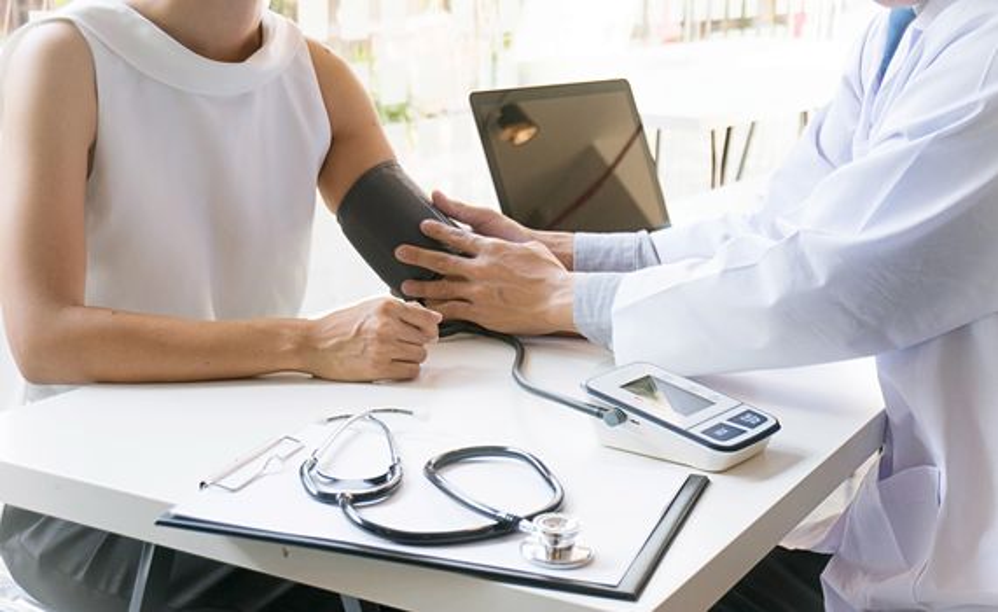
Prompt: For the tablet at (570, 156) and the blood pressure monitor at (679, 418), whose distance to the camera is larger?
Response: the tablet

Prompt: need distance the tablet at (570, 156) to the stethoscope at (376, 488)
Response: 0.63 m

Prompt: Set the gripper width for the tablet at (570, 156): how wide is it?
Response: 0.16 m

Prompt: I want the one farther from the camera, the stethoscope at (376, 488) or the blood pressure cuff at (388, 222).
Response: the blood pressure cuff

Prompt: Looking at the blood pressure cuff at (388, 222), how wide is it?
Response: 0.11 m

